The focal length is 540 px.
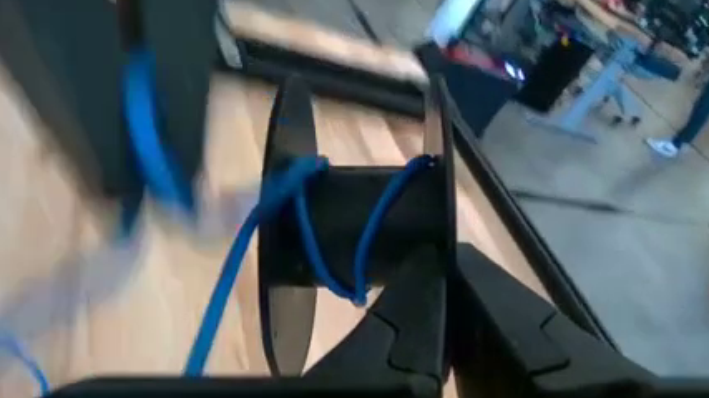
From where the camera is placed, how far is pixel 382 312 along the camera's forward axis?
0.073 meters

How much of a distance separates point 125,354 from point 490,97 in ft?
7.316

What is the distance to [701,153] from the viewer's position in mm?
4176

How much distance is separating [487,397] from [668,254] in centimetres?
299.5

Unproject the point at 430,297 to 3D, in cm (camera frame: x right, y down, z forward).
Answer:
(1.1, 1.4, 7.7)

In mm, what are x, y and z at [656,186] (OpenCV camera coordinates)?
(1913, -78, 3253)

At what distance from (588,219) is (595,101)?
43.50 inches

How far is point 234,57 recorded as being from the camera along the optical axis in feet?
1.807

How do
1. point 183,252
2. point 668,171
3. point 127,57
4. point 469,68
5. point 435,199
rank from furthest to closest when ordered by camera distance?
point 668,171 → point 469,68 → point 183,252 → point 435,199 → point 127,57

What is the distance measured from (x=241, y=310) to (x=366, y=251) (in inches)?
10.11

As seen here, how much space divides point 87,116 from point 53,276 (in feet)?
0.923

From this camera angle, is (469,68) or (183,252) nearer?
(183,252)

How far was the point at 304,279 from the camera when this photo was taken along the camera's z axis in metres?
0.127

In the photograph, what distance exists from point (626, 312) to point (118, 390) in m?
2.341

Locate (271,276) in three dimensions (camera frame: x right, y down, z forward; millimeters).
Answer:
(-17, 16, 116)

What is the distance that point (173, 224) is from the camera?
38.7 centimetres

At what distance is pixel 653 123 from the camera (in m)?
4.002

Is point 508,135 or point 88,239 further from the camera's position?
point 508,135

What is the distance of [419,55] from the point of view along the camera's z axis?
2.195m

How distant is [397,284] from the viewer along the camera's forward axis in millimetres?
82

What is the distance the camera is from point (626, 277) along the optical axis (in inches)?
89.17

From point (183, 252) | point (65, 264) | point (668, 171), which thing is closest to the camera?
point (65, 264)

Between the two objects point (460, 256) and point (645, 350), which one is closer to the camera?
point (460, 256)
